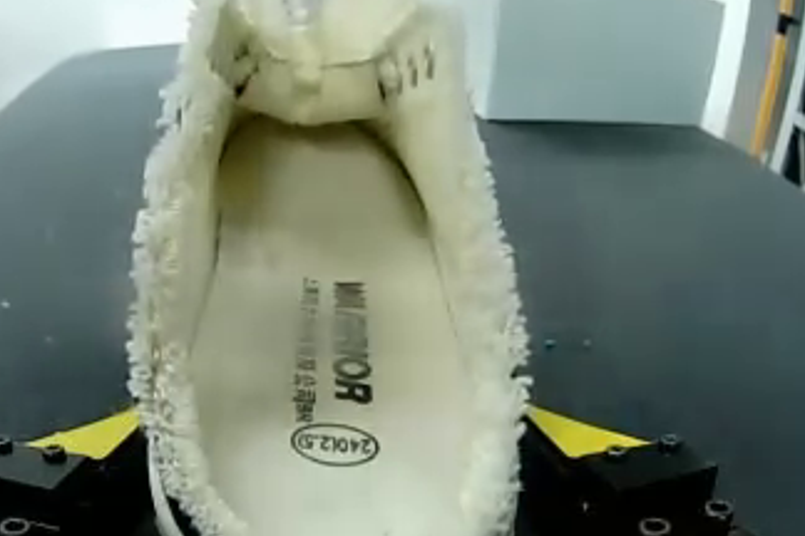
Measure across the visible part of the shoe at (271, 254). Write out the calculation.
True size ~ 7.1 cm
Endpoints: (136, 248), (513, 265)
Size in the image = sqrt((513 - 136)**2 + (265 - 248)**2) = 377 px
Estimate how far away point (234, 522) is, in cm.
6.9
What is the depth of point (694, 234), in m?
0.244
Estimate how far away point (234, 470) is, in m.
0.083
